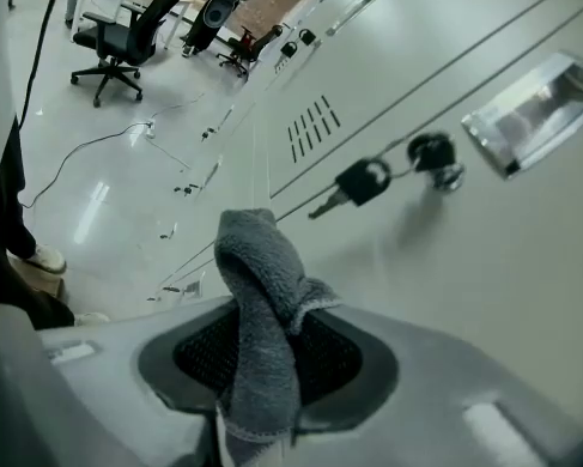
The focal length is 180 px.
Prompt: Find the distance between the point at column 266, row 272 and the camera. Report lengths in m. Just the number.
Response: 0.089

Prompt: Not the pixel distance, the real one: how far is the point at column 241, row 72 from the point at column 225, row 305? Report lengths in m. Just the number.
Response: 3.965

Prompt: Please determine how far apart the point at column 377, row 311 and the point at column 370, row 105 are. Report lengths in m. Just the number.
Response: 0.148

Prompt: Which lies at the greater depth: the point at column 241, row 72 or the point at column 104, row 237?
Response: point at column 241, row 72

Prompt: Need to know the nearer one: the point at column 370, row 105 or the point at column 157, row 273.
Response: point at column 370, row 105

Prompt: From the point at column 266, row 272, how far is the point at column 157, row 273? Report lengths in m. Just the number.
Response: 0.978

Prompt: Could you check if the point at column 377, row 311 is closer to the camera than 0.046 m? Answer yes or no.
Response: No

